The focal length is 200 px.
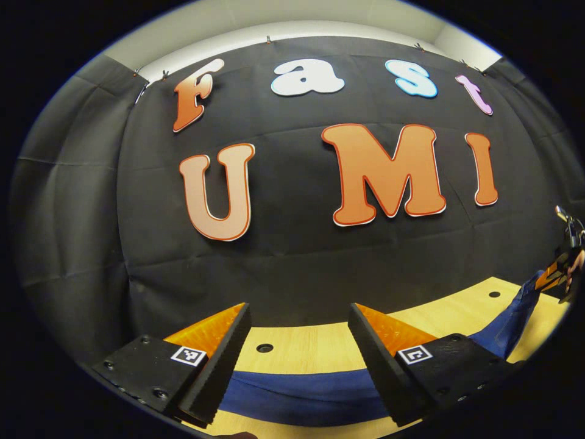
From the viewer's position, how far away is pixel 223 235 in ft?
1.68

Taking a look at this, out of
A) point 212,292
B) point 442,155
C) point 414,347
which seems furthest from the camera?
point 212,292

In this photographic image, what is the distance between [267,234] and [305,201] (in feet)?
0.46

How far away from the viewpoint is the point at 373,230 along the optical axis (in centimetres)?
47.4

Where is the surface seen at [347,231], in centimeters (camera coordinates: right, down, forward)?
(14.4, 3.7, 49.0)

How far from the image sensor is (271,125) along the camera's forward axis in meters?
0.49

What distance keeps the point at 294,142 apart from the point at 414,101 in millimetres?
450

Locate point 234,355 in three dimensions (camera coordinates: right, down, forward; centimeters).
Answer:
(-3.6, 9.2, 8.5)

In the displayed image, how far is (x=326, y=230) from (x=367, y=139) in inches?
11.84

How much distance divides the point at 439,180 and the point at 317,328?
657 mm

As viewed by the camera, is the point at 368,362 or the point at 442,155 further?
the point at 442,155

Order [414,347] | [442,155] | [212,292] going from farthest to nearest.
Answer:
[212,292] → [442,155] → [414,347]

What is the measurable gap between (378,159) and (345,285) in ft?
1.35

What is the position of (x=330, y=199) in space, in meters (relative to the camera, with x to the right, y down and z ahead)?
(0.098, -0.060, 0.487)

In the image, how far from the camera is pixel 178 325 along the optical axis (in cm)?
53.7

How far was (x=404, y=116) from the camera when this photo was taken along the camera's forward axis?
1.430 ft

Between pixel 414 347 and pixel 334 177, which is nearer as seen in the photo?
pixel 414 347

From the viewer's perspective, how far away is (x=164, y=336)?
49.2 cm

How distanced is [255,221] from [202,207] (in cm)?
16.8

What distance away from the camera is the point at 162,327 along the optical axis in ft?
1.64

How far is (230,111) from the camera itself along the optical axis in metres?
0.51

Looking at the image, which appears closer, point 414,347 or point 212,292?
point 414,347

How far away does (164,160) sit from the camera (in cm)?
52.2
